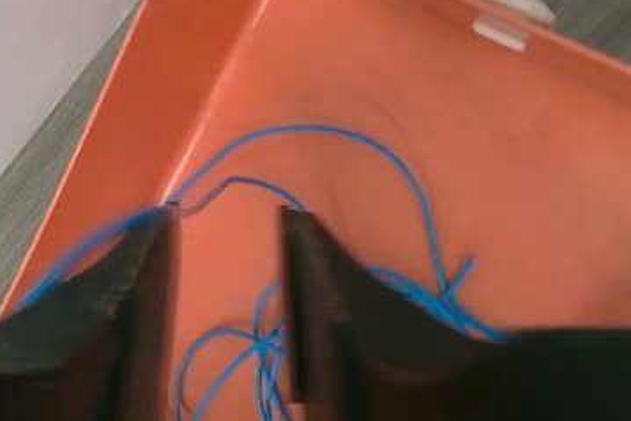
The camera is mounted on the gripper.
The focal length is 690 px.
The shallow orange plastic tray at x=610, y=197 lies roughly 12 centimetres from the fingertips.
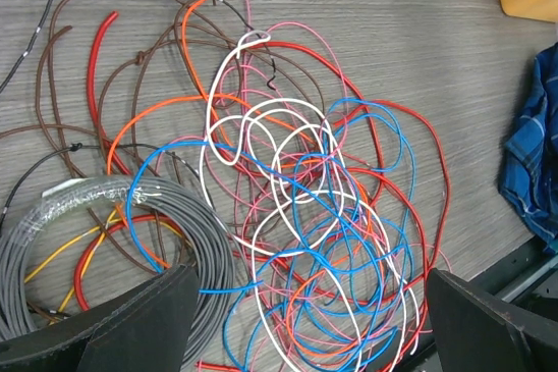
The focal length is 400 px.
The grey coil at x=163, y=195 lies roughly 11 centimetres from the fingertips.
